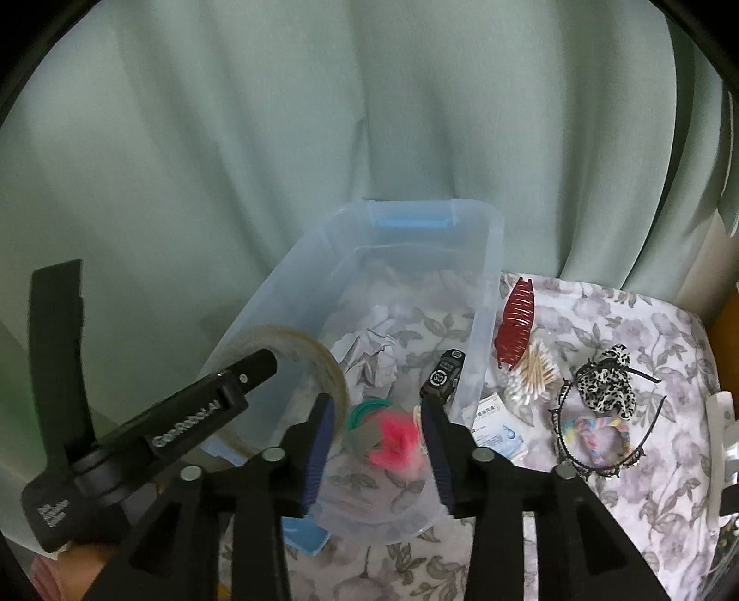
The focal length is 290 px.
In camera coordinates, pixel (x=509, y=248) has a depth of 36.4 centimetres.
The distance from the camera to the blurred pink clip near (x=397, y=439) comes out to 26.5 centimetres.
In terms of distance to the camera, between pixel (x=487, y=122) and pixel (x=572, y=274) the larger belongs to pixel (x=572, y=274).
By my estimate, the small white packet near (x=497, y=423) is 25.4 centimetres from the camera.
